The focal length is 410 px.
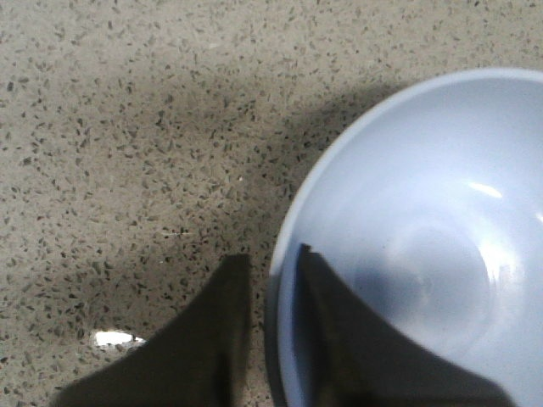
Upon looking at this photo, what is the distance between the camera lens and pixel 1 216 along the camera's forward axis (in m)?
0.149

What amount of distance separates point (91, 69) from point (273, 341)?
0.119 m

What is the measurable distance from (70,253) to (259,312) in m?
0.071

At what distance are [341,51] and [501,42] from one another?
69 mm

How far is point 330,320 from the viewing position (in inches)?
3.21

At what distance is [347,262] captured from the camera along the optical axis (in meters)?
0.153

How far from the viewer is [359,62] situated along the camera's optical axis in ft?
0.555

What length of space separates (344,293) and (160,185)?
0.088 m

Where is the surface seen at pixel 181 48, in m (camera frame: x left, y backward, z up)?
(0.035, -0.162, 0.053)

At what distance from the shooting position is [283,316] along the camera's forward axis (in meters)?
0.107

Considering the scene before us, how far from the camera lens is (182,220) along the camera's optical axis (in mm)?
156

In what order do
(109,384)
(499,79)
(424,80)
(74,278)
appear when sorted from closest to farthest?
(109,384)
(499,79)
(74,278)
(424,80)

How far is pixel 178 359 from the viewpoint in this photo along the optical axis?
6.8 cm

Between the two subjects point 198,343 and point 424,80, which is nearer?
point 198,343

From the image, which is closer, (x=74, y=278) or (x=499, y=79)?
(x=499, y=79)

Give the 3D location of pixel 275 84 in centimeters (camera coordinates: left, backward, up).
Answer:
(-0.1, -16.5, 4.0)

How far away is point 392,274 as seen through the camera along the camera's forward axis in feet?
0.522

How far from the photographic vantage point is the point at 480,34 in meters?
0.176

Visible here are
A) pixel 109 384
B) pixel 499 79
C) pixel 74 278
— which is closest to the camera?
pixel 109 384

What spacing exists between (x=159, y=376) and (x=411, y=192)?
119 millimetres

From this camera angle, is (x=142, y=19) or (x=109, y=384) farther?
(x=142, y=19)

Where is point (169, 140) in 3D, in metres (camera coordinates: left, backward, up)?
(0.039, -0.158, 0.017)
